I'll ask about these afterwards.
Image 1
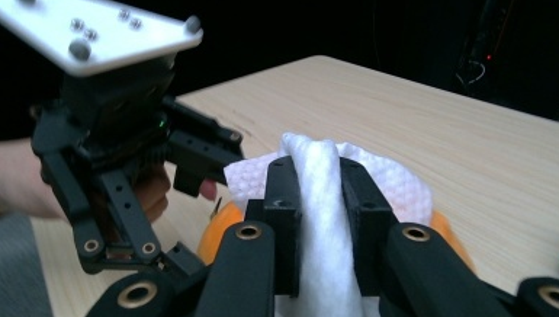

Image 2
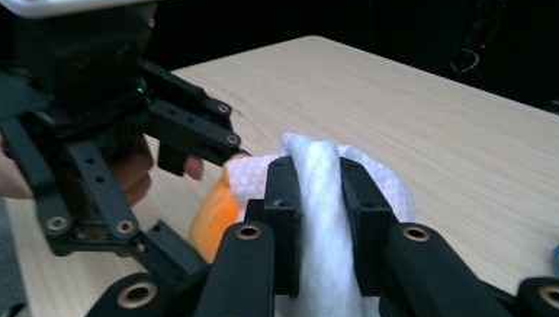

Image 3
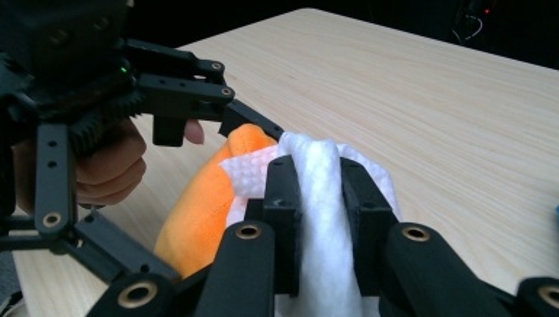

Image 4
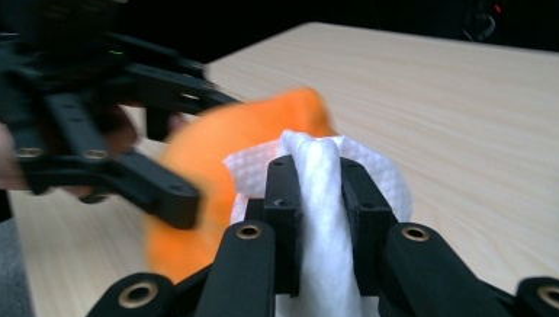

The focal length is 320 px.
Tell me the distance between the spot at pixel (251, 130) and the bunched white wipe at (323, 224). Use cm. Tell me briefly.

6.8cm or so.

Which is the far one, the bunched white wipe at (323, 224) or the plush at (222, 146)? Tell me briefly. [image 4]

The plush is the farther one.

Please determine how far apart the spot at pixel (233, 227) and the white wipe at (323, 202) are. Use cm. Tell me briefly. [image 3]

About 2.8cm apart.

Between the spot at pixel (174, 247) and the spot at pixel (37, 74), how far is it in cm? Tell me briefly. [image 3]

They're about 9.0cm apart.

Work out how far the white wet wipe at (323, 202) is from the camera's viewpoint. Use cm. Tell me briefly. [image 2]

It's 8.6cm away.

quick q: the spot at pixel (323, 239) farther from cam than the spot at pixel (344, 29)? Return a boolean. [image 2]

false

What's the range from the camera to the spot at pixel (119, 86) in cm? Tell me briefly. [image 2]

Close to 15.5cm.

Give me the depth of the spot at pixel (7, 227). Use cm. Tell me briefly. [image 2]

Close to 109.3cm.

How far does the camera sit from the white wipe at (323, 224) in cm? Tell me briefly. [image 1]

I'd estimate 8.1cm.

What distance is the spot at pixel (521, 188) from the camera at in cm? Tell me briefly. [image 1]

I'd say 32.9cm.

